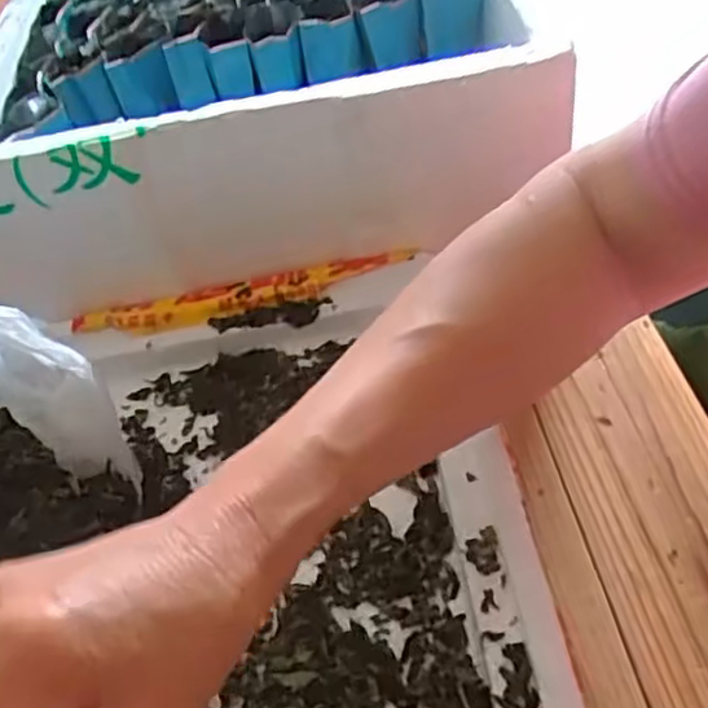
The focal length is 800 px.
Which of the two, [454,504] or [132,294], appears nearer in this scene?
[454,504]

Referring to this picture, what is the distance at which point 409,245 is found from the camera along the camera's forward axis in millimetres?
482

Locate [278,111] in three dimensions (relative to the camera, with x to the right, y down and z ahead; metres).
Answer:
(-0.040, -0.129, 0.419)

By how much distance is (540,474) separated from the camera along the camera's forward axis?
1.423 ft

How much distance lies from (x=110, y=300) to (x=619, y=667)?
0.342m

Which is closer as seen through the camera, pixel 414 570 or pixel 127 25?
pixel 414 570

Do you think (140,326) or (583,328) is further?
(140,326)

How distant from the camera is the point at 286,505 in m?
0.256

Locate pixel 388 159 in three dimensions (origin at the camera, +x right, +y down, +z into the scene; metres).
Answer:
(0.019, -0.107, 0.439)

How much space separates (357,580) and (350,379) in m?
0.128

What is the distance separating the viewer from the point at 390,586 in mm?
375

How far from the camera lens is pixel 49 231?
45.1 centimetres

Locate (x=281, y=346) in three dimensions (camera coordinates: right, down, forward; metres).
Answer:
(-0.044, -0.005, 0.484)

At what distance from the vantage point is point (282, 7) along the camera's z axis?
539mm

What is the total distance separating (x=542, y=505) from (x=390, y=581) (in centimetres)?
9.6

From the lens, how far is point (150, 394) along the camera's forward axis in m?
0.484

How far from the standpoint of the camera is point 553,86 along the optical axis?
0.420 m

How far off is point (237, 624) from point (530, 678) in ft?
0.464

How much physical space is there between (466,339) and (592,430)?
0.561ft

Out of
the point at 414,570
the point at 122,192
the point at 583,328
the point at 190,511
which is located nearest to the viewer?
the point at 190,511

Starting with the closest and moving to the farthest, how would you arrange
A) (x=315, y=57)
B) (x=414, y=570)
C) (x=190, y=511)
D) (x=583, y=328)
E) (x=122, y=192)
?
(x=190, y=511)
(x=583, y=328)
(x=414, y=570)
(x=122, y=192)
(x=315, y=57)

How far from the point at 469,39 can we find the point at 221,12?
177mm

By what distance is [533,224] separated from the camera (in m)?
0.328
